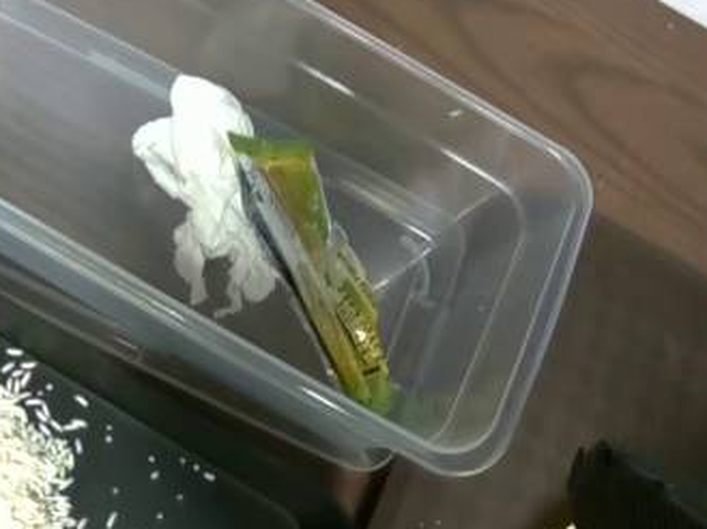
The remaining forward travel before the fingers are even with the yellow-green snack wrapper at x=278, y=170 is 222 millimetres.
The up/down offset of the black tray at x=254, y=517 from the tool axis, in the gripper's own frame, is 166 millimetres down.
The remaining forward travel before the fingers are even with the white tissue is 226 millimetres.
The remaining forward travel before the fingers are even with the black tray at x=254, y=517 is 144 millimetres.
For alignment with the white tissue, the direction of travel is left.
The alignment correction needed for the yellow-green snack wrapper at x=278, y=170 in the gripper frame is 10 millimetres right and 39 millimetres down.
